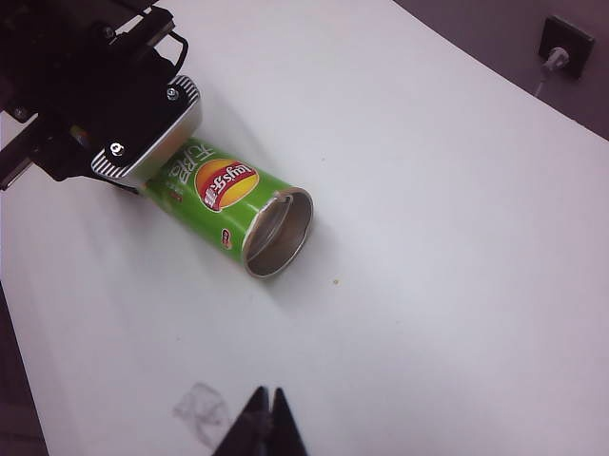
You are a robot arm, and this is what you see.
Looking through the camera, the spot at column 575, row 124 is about 0.329 m away.
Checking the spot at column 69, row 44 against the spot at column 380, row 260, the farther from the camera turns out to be the spot at column 380, row 260.
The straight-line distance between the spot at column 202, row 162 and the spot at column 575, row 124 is 0.279 m.
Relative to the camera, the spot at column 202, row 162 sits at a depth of 0.297 m.
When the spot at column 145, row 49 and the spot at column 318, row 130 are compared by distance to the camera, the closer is the spot at column 145, row 49.
